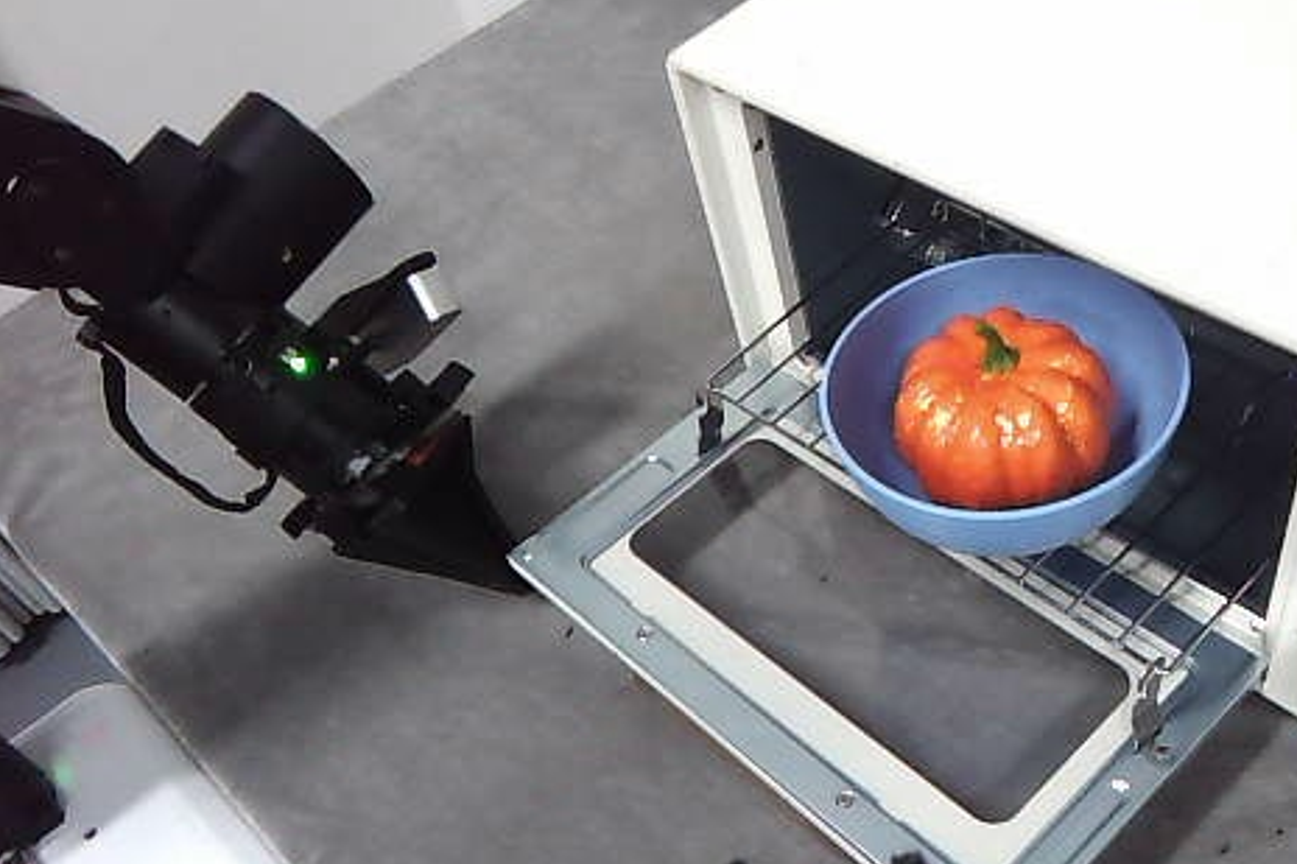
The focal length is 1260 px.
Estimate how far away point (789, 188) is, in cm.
54.1
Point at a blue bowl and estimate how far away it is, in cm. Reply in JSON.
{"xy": [1116, 317], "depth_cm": 47.7}
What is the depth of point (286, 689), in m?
0.60
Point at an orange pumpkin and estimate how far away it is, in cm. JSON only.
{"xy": [1004, 401], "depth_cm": 45.4}
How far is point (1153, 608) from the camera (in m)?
0.47
